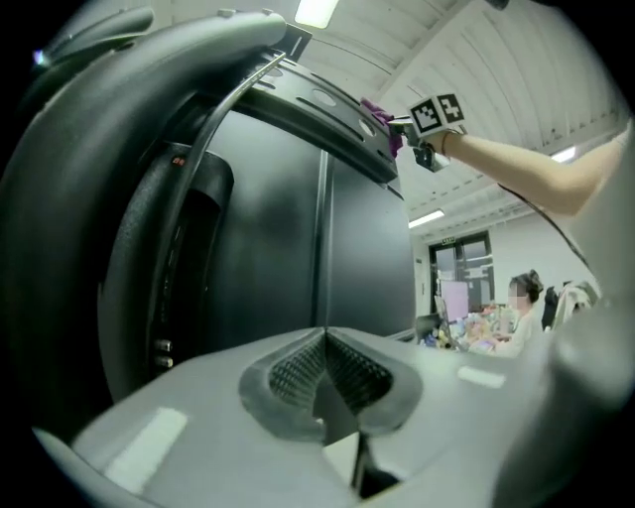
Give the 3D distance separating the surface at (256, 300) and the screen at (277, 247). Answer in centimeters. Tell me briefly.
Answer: The straight-line distance between the surface at (256, 300) and the screen at (277, 247) is 5.7 centimeters.
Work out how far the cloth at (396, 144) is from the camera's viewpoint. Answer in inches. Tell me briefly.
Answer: Relative to the camera, the cloth at (396, 144) sits at a depth of 12.6 inches.
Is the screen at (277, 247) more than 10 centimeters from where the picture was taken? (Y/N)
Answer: Y
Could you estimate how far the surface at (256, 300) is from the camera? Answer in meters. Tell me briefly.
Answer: In camera coordinates, the surface at (256, 300) has a depth of 0.132 meters.
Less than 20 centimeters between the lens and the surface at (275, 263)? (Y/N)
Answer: Y
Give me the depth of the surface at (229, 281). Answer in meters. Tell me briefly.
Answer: From the viewpoint of this photo, the surface at (229, 281) is 0.123 meters away.
